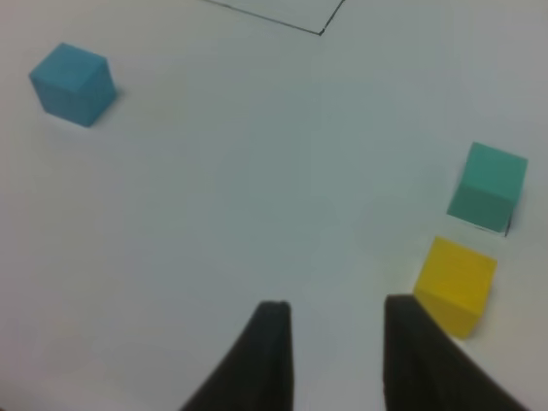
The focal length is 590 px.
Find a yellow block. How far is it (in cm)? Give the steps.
Location: (456, 285)
Edge pixels: (419, 275), (485, 303)
Size in the image = √((485 − 419)² + (303 − 275)²) = 72 px
Physical size ≈ 4.1 cm
Depth = focal length × physical size ÷ size in the image = 590 × 4.1 ÷ 72 = 33.6 cm
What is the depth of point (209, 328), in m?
0.368
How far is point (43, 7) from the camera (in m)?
0.543
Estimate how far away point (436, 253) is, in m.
0.372
